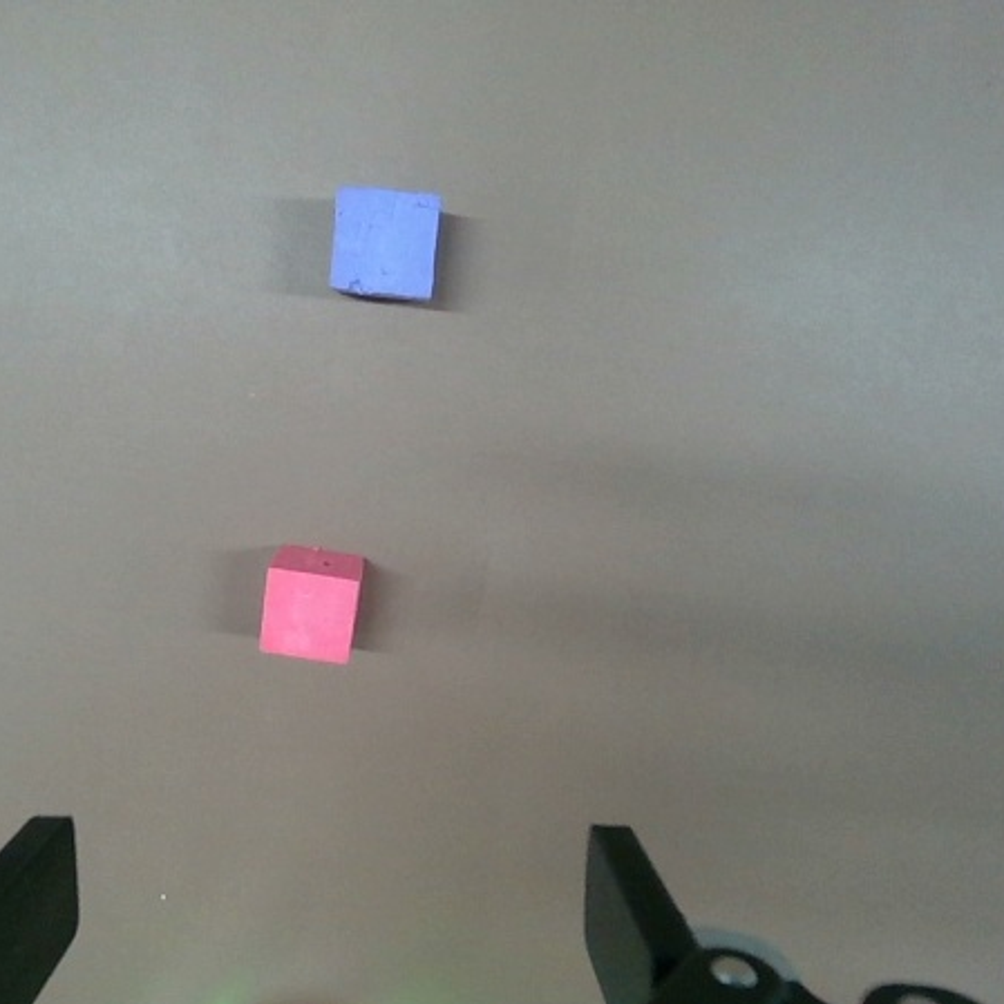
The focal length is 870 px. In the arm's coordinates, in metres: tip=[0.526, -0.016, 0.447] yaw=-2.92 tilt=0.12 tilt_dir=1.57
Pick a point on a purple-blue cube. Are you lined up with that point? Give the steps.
Purple-blue cube: pixel (385, 244)
Where the gripper would land: (388, 505)
Offset right in the picture ≈ 0.003 m
Offset up in the picture ≈ 0.166 m
Picture right, in the arm's axes = (cos(yaw), sin(yaw)) = (cos(-2.92), sin(-2.92)) = (-0.976, -0.220)
Picture up, in the arm's axes = (-sin(yaw), cos(yaw)) = (0.220, -0.976)
Move = offset right · picture right + offset up · picture up = 0.003 · (-0.976, -0.220) + 0.166 · (0.220, -0.976) = (0.034, -0.163) m
Target = tip + move = (0.526, -0.016) + (0.034, -0.163) = (0.560, -0.179) m
Distance to move = √(0.034² + (-0.163)²) = 0.167 m
Lined up (within 0.02 m)? 0.167 ≥ 0.02, so no
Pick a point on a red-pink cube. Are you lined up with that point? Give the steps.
Red-pink cube: pixel (309, 607)
Where the gripper would land: (388, 505)
Offset right in the picture ≈ -0.051 m
Offset up in the picture ≈ -0.058 m
Picture right, in the arm's axes = (cos(yaw), sin(yaw)) = (cos(-2.92), sin(-2.92)) = (-0.976, -0.220)
Picture up, in the arm's axes = (-sin(yaw), cos(yaw)) = (0.220, -0.976)
Move = offset right · picture right + offset up · picture up = -0.051 · (-0.976, -0.220) + (-0.058) · (0.220, -0.976) = (0.037, 0.068) m
Target = tip + move = (0.526, -0.016) + (0.037, 0.068) = (0.563, 0.052) m
Distance to move = √(0.037² + 0.068²) = 0.077 m
Lined up (within 0.02 m)? 0.077 ≥ 0.02, so no
